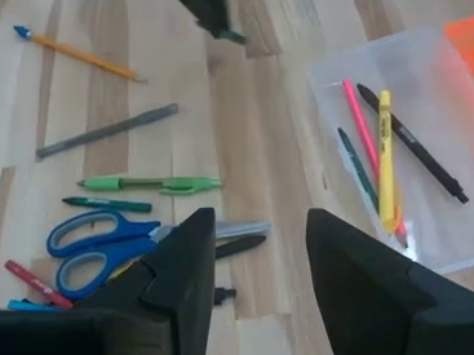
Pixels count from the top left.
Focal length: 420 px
I'd like the distance from the camera to the thin teal pen at pixel 342,134. Roughly is fine.
~39 cm
relative position of the blue scissors wrt fingertips in gripper coords
Roughly is fine.
left 10 cm, down 15 cm, forward 21 cm
Fingertips to the black pen at pixel 448,182, what's the distance? Roughly is fine.
~30 cm
Left of the end effector or right of it, where's the thin teal pen at pixel 342,134?
right
